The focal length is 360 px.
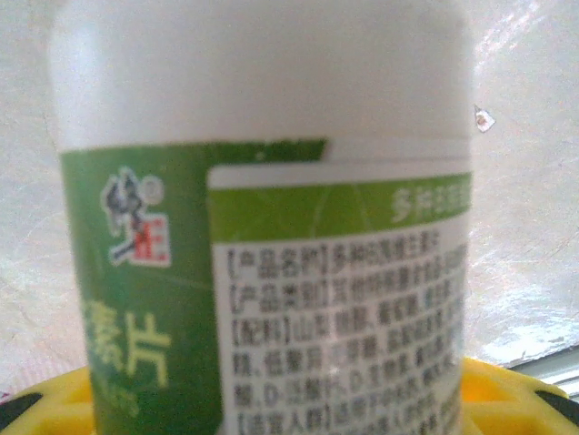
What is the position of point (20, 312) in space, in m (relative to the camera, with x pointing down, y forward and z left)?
(0.068, 0.251, 0.193)

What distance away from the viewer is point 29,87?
123mm

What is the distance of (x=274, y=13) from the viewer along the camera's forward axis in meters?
0.04

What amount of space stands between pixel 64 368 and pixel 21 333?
6.9 centimetres

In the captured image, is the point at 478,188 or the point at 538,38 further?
the point at 478,188

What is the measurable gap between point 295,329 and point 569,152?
0.428 feet

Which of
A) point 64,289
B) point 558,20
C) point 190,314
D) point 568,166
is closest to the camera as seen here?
point 190,314

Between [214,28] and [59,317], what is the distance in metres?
0.28

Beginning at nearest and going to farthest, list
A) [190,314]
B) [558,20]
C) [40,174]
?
[190,314] → [558,20] → [40,174]

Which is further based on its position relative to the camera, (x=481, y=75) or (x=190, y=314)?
(x=481, y=75)

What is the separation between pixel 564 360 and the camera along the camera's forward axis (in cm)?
23.1

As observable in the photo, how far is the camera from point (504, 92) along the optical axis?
0.11m

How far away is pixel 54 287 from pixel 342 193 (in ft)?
0.79

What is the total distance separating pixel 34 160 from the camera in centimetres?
14.7

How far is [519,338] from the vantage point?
0.701 feet

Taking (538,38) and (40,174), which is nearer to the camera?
(538,38)

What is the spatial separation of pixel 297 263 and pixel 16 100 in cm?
14.0

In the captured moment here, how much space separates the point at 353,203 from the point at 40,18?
0.12 meters

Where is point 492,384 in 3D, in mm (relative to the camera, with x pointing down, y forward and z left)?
(30, 65, -37)

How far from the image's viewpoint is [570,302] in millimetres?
184

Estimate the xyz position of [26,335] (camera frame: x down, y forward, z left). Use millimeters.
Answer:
(94, 280, 211)

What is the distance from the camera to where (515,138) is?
0.12m

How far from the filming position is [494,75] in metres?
0.11
